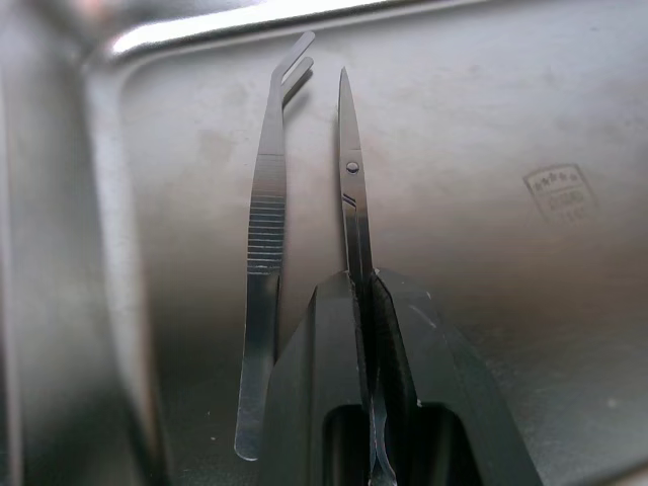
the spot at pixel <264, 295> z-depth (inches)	4.1
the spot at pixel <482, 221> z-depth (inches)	4.6
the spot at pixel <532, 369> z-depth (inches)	4.0
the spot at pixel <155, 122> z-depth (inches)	4.8
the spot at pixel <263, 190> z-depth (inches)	4.5
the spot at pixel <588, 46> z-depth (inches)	5.7
